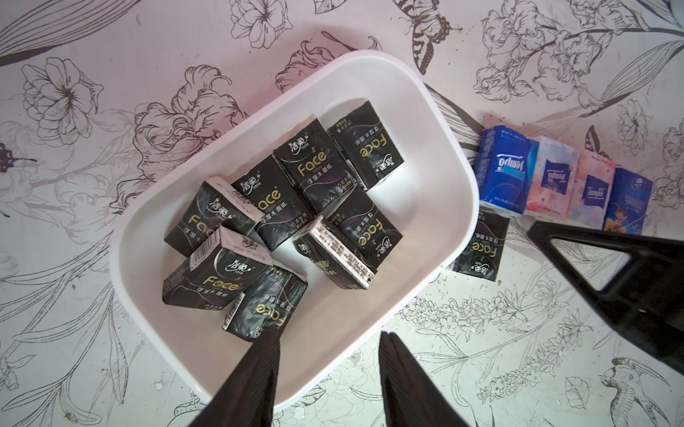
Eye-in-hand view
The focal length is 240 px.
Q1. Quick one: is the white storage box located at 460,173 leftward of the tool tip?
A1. No

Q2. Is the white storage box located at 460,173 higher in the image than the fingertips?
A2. Yes

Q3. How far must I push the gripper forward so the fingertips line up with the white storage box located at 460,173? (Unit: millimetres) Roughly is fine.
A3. 118

